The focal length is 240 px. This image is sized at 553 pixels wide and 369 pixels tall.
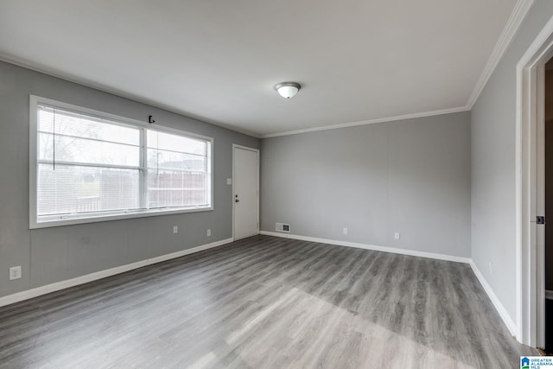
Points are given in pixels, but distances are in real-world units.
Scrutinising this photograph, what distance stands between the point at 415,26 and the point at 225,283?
11.2 ft

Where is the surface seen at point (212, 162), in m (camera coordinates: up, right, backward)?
(0.47, -1.35, -5.04)

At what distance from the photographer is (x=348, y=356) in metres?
1.82

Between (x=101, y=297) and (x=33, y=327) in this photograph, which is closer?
(x=33, y=327)

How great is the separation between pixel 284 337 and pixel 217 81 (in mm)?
2974

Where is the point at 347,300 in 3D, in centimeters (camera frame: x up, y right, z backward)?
(-131, 81, -272)

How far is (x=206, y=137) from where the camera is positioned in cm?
495

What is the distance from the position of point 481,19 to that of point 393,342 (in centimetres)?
274

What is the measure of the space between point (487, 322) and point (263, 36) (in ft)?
11.1

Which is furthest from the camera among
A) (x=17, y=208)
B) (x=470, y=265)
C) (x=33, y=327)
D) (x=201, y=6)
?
(x=470, y=265)

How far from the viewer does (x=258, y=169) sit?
6375 millimetres

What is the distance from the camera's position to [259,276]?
3.41 m

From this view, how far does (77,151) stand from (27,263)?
1.40 metres

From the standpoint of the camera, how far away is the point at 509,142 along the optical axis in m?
2.21

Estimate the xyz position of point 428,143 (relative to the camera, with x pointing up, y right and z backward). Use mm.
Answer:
(751, 2747, -4355)

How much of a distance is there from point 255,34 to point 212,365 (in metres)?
2.69

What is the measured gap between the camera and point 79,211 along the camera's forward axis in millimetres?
3166

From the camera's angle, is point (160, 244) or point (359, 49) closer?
point (359, 49)

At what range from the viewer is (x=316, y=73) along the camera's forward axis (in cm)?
292

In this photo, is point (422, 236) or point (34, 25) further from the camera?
point (422, 236)

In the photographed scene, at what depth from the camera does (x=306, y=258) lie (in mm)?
4285

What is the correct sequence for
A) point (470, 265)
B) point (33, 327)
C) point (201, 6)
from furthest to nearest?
1. point (470, 265)
2. point (33, 327)
3. point (201, 6)

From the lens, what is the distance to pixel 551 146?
282cm
